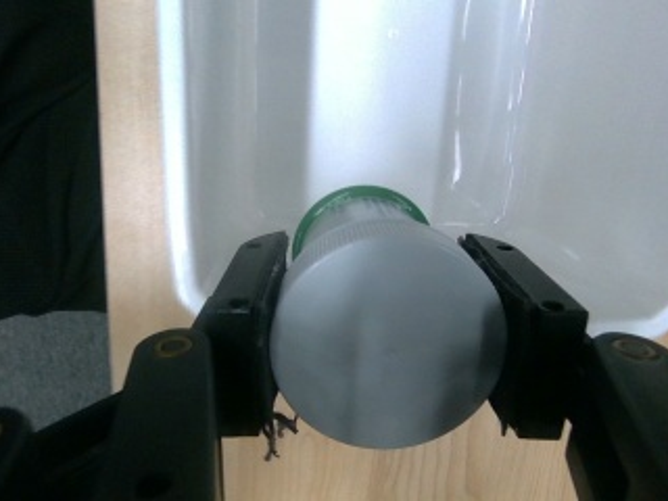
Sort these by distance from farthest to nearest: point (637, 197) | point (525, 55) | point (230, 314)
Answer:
point (525, 55) → point (637, 197) → point (230, 314)

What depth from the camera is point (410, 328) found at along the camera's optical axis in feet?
0.254

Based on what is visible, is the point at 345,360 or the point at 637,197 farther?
the point at 637,197

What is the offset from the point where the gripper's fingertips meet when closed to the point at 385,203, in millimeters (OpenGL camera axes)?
(4, 17, 6)

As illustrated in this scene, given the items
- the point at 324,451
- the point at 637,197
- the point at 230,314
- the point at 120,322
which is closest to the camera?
the point at 230,314

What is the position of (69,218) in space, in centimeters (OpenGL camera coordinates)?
(-16.6, 2.0, -28.2)

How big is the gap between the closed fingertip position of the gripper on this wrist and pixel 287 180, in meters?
0.158

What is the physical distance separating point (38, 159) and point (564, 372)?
0.309 m

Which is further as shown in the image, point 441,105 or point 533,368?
point 441,105

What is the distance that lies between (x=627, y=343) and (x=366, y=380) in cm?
4.2

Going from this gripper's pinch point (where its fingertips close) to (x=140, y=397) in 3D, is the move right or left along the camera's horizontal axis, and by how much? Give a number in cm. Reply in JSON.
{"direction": "left", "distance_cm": 3.3}

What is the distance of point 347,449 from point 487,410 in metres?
0.100

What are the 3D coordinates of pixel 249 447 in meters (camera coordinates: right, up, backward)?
(-0.057, -0.133, -0.303)

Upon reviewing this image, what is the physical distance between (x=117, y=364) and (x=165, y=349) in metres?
0.244

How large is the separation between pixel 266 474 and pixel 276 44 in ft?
0.897

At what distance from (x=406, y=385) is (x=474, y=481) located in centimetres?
30.1

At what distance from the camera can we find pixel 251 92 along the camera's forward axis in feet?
0.802

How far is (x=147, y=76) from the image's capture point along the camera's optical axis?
0.792 feet

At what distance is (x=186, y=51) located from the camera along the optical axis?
0.409ft

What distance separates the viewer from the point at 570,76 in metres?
0.239

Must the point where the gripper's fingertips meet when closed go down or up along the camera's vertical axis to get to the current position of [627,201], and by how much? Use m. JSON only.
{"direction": "up", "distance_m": 0.028}

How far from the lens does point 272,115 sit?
9.79 inches

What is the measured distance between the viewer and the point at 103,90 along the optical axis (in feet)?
0.787

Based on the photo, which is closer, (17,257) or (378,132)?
(378,132)

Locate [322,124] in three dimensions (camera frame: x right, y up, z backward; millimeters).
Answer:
(-6, 70, -253)

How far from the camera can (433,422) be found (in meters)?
0.082

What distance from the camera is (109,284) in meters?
0.268
